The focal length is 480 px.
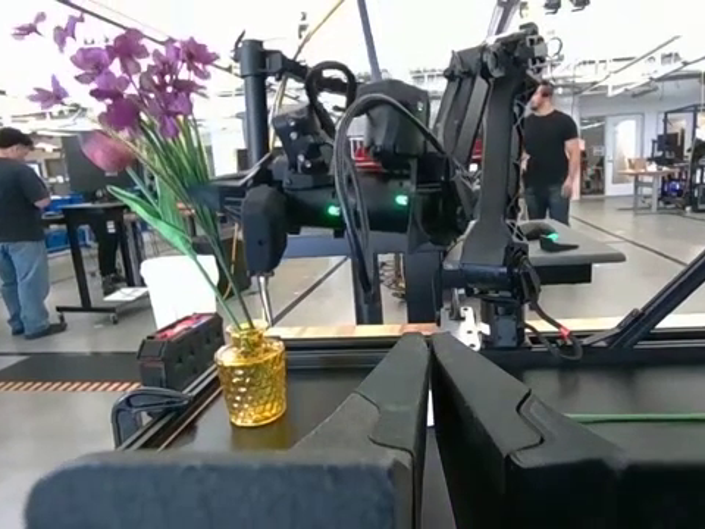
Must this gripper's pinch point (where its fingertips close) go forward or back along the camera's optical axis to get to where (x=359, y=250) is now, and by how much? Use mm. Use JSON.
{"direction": "forward", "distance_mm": 316}

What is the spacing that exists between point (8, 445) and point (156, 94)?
243.5 centimetres

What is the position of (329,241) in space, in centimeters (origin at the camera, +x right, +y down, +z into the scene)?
(-4.5, -4.6, 98.2)

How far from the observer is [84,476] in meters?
0.04

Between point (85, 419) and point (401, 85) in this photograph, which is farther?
point (85, 419)

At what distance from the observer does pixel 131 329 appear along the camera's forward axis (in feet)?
12.08

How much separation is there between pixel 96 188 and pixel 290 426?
379.6 cm

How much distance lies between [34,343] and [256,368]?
3.81 meters

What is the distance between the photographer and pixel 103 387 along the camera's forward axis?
8.933 ft

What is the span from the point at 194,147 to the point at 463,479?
41.3cm

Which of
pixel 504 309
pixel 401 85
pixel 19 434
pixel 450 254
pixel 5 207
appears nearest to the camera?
pixel 401 85

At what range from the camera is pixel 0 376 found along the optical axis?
3.00 m

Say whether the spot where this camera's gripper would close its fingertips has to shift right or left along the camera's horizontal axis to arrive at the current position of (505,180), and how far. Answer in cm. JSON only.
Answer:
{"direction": "right", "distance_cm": 16.5}

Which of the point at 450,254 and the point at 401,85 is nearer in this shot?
the point at 401,85

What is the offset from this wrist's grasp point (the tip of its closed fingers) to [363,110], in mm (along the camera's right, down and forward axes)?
(-8, -153, 307)

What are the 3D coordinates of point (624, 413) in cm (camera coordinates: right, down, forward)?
(26.9, 14.8, 44.8)

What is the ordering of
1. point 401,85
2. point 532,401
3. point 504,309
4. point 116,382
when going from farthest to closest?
point 116,382, point 504,309, point 401,85, point 532,401

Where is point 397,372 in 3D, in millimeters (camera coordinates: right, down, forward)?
(8, 18, 81)

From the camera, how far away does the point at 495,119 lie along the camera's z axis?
54.8cm

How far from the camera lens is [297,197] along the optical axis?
42.1 centimetres

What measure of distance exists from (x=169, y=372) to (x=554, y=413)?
7.706ft

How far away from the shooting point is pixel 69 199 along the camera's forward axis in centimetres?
388.8

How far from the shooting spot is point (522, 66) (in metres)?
0.53

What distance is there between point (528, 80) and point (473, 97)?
0.09 meters

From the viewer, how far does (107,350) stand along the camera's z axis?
3.27 meters

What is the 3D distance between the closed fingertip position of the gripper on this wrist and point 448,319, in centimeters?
62.9

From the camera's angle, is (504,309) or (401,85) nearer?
(401,85)
